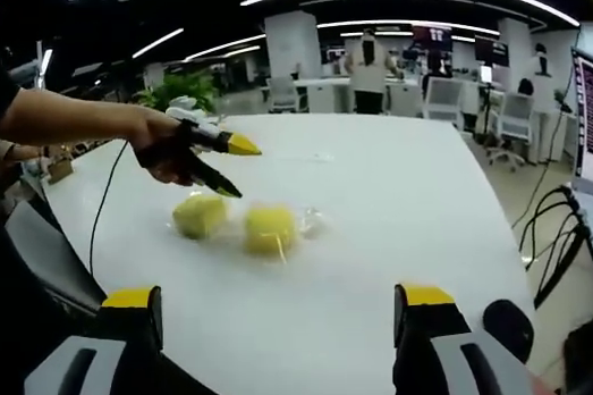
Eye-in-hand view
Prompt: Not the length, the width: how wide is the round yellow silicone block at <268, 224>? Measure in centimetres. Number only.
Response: 7.7

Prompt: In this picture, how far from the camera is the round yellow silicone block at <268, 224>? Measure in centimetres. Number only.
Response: 36.6

